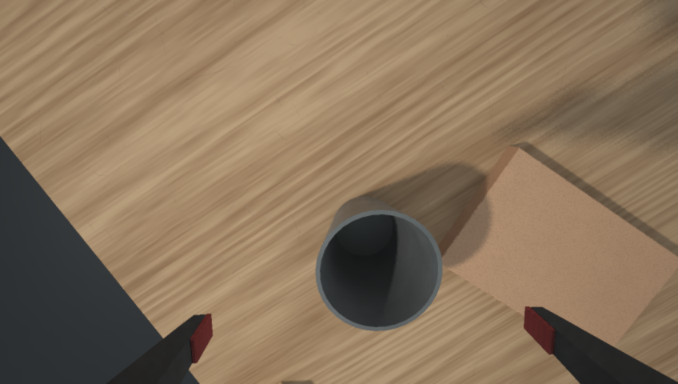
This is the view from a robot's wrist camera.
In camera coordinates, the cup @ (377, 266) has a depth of 35.0 centimetres.
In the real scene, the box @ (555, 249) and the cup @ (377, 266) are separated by 16.2 centimetres, point to point.
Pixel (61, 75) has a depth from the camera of 34.1 centimetres.
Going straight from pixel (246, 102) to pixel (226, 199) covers 9.0 centimetres.
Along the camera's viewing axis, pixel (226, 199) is 36.5 centimetres out.
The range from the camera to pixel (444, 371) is 40.4 centimetres.
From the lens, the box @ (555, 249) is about 35.9 centimetres away.
